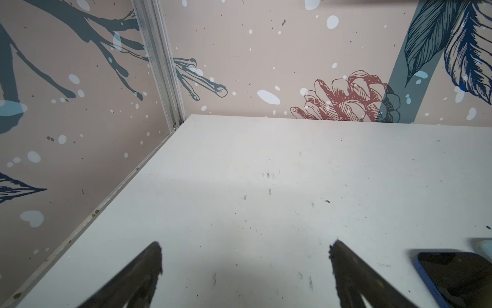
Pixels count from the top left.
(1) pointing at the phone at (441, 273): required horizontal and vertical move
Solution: Right by 8 in and down by 4 in
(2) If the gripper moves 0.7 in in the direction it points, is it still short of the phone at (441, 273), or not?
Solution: Yes
